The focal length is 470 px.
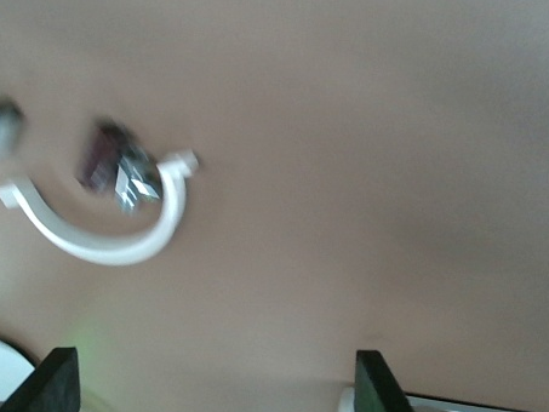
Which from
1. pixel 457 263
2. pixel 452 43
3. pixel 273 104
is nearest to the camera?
pixel 452 43

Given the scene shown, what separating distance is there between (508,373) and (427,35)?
0.371 metres

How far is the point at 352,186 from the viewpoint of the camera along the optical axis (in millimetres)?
412

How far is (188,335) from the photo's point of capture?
532 mm

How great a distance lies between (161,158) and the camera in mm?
416

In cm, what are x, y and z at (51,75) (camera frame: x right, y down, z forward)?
(-19.0, -11.1, 38.5)

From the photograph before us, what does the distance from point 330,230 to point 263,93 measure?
0.142 meters

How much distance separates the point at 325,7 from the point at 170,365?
1.429 feet

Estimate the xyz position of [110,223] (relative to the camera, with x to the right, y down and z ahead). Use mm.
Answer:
(-164, 18, 462)

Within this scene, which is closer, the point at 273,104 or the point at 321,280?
the point at 273,104

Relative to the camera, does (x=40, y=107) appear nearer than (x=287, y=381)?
Yes

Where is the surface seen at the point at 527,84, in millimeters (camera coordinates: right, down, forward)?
(186, -90, 354)

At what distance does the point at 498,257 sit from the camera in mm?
436

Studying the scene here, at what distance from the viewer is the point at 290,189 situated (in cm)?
42.1

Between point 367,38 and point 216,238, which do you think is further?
point 216,238

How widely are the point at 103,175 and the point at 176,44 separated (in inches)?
5.34

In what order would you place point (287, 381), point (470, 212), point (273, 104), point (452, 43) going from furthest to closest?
point (287, 381), point (470, 212), point (273, 104), point (452, 43)

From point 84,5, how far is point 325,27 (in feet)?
0.614

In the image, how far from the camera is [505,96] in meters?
0.360

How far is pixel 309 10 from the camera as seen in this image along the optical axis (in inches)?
13.43

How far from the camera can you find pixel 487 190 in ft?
1.319

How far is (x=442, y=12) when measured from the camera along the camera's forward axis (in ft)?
1.096

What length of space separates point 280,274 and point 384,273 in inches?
3.96
